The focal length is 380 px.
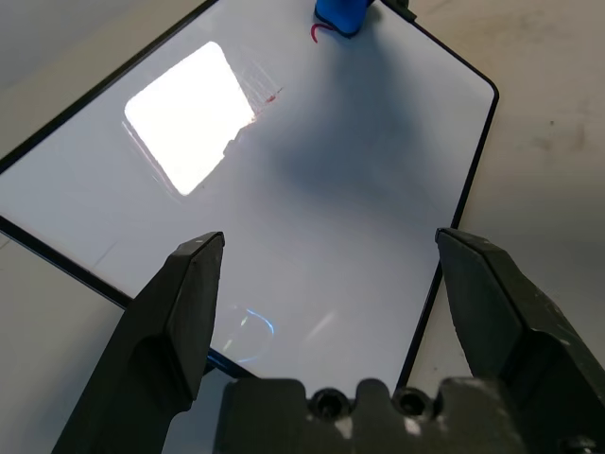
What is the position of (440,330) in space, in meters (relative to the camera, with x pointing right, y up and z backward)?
(0.076, -0.055, -0.204)

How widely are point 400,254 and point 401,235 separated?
1.3 cm

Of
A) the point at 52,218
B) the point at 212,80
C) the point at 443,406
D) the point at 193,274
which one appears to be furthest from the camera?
the point at 212,80

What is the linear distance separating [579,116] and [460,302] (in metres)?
0.254

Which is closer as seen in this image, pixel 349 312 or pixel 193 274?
pixel 193 274

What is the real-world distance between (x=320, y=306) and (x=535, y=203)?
0.154 meters

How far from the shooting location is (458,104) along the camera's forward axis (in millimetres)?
288

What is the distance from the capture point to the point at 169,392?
0.284ft

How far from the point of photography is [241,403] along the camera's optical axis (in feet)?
0.200

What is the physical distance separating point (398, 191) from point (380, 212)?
0.022 m

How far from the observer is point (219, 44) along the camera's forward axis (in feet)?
0.787

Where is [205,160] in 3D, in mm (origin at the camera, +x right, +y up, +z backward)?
(-54, 38, -206)

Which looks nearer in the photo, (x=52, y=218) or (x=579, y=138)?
(x=52, y=218)

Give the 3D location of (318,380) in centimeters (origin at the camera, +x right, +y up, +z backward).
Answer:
(0.7, -7.3, -18.0)

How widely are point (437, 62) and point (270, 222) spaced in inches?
8.15

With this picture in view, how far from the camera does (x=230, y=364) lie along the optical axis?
0.563ft

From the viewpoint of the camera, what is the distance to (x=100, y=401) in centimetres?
6.5

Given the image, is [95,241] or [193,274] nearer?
[193,274]

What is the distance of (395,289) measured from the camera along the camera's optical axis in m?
0.211

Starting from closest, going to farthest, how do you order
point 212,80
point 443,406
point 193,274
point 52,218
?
1. point 443,406
2. point 193,274
3. point 52,218
4. point 212,80

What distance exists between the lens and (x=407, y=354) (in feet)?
0.655

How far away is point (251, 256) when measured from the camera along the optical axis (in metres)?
0.193

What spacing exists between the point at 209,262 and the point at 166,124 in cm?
12.7
